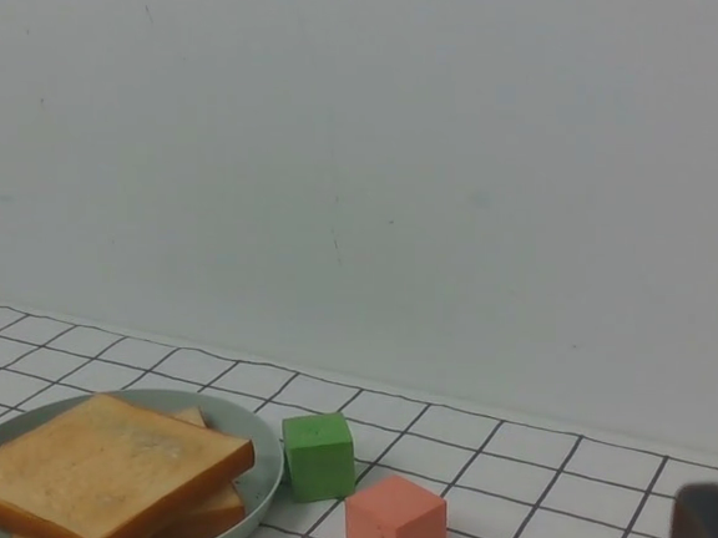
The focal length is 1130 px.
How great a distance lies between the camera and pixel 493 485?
0.626 metres

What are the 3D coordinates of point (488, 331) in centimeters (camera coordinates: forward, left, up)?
(68.5, -7.8, -3.8)

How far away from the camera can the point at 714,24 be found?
0.568m

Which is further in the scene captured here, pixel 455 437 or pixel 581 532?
pixel 455 437

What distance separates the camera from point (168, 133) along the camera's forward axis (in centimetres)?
74.9

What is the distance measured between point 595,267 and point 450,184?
95mm

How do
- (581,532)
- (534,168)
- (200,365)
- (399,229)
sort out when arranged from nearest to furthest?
(581,532) → (534,168) → (399,229) → (200,365)

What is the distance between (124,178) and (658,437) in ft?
1.283

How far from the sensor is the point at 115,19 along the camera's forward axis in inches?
29.06

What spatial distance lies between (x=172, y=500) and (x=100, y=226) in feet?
0.988

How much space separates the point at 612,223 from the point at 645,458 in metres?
0.136

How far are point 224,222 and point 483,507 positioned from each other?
26.6 centimetres

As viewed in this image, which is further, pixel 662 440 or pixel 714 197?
pixel 662 440

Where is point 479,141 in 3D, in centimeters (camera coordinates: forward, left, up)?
(64.6, -6.8, 7.2)

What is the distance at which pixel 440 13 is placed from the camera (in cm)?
63.2

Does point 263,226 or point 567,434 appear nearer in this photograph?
point 567,434

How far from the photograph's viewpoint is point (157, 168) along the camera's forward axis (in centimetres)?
76.4

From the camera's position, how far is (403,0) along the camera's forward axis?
25.20 inches

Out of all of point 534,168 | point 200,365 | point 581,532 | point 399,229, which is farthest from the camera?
point 200,365

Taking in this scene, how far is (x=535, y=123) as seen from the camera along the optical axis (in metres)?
0.627

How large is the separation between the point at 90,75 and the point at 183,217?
115mm

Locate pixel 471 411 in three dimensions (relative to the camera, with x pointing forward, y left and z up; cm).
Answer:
(70.4, -7.0, -8.9)

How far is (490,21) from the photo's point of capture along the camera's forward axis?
62.0cm
